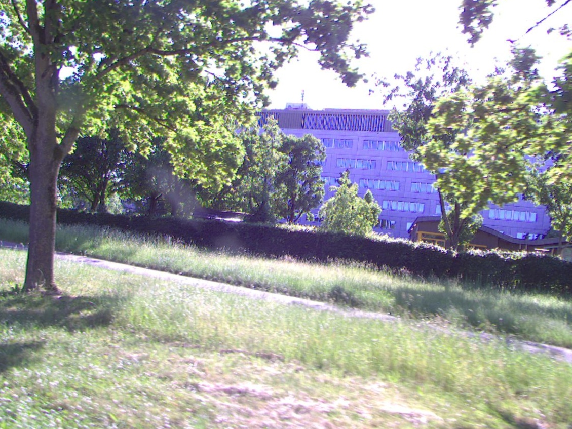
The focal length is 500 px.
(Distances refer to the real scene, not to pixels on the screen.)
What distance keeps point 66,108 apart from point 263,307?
5906mm

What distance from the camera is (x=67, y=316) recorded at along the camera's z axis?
7.12 metres

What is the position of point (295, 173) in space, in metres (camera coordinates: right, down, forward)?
(0.83, -3.30, 43.31)

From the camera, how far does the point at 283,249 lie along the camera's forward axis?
1236 inches

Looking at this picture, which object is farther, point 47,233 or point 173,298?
point 47,233

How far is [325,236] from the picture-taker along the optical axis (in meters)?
30.7

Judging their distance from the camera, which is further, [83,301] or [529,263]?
[529,263]

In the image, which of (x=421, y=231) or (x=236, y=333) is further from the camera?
(x=421, y=231)

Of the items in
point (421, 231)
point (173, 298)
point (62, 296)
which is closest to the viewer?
point (173, 298)

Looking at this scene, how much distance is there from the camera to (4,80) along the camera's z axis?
348 inches

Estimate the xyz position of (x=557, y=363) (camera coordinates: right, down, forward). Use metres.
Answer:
(2.97, 1.57, 5.36)

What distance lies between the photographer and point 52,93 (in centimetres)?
861

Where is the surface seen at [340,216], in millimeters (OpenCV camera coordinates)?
(3677, 124, 34057)

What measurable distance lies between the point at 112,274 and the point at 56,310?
21.3 feet

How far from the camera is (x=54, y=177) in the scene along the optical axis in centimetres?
903

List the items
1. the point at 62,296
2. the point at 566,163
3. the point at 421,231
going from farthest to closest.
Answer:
the point at 421,231 > the point at 62,296 > the point at 566,163

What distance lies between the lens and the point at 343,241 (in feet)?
99.4

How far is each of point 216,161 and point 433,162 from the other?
5355 millimetres

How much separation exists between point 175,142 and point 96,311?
482 centimetres

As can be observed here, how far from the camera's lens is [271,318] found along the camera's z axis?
7589 mm

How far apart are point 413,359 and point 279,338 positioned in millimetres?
1721

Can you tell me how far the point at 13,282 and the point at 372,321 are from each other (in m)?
7.14

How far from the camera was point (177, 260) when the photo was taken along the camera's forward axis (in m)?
18.3
